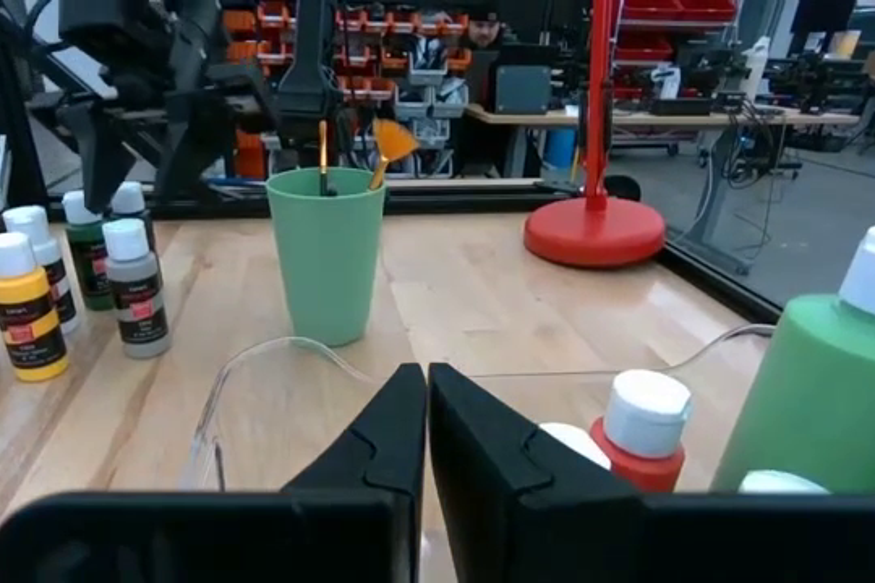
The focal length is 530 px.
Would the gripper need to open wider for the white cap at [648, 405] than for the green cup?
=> no
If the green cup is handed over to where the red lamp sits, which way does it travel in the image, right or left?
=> right
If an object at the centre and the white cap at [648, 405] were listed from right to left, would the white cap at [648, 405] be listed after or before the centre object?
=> before
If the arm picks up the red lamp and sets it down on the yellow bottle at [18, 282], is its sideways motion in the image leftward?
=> yes
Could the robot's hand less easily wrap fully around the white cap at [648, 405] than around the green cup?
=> no
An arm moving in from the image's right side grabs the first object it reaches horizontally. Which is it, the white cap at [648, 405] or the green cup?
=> the white cap
